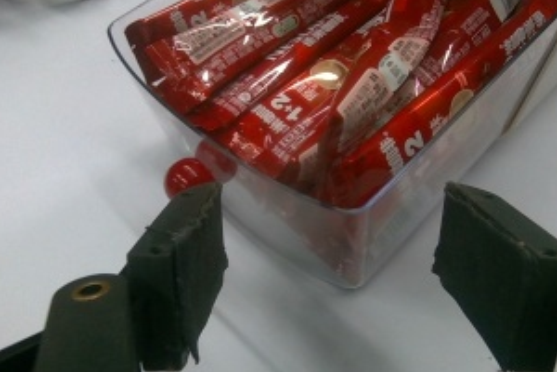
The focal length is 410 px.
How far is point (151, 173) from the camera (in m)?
0.18
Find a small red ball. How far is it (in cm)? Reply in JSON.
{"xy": [190, 173], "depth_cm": 13.4}
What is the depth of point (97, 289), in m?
0.07
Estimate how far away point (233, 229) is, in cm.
16.4
